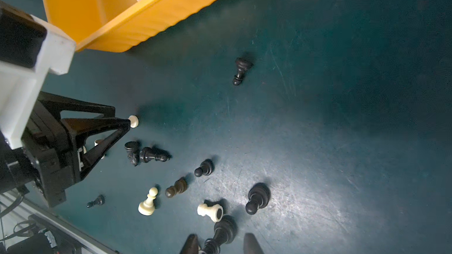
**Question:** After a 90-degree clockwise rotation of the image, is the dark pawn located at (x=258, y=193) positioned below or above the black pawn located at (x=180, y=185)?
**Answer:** Below

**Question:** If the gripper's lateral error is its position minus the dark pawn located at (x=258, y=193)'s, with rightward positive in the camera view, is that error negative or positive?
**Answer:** Negative

